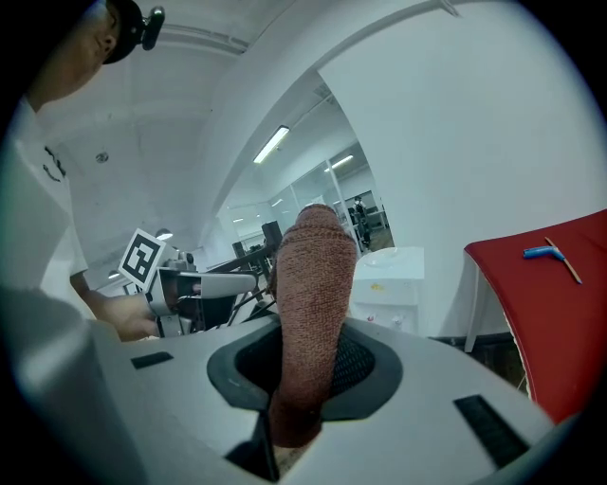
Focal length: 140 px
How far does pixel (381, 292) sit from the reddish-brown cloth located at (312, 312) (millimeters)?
Just about 457mm.
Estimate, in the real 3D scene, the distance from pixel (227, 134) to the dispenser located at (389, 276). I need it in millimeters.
Just about 2151mm.
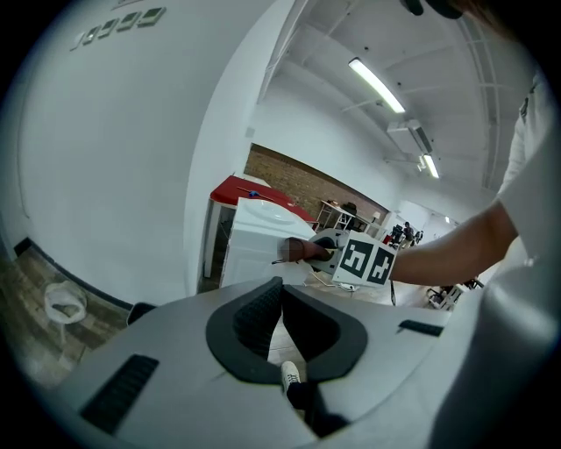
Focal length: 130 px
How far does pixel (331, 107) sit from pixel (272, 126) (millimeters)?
Just about 1486mm.
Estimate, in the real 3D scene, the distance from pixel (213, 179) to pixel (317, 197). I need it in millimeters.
Just about 2919mm.
